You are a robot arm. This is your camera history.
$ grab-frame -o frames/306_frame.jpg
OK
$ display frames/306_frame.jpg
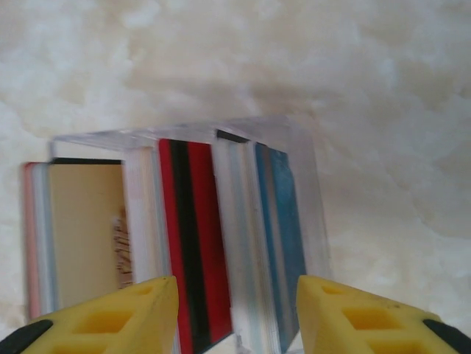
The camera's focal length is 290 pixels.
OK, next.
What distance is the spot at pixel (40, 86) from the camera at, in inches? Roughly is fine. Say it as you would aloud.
Eight inches.

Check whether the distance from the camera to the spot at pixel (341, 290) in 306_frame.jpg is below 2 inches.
Nope.

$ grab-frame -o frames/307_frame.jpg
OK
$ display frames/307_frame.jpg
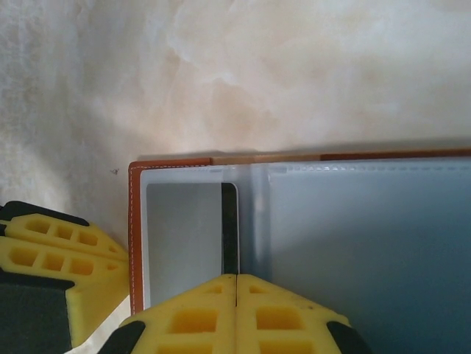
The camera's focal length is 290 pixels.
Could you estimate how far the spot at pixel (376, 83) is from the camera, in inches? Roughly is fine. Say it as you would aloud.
Three inches.

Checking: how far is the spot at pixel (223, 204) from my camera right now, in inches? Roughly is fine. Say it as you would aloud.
Four inches.

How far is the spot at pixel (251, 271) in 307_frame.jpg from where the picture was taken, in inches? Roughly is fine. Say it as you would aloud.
Four inches.

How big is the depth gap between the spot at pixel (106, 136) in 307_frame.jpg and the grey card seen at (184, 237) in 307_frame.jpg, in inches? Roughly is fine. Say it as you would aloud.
Two inches.

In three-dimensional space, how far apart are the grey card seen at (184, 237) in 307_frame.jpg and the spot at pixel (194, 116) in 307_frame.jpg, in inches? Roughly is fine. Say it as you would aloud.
Two inches.

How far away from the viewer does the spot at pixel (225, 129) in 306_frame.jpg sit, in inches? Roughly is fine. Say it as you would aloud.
Seven inches.

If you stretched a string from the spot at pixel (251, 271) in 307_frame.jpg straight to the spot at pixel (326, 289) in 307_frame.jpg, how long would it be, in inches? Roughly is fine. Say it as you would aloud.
One inch.

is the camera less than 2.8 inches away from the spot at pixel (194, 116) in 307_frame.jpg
Nope.

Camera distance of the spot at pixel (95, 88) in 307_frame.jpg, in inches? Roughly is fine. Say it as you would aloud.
Seven inches.

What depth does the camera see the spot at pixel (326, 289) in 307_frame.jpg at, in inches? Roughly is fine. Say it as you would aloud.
Three inches.

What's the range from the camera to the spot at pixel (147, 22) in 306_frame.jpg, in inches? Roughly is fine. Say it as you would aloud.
Seven inches.

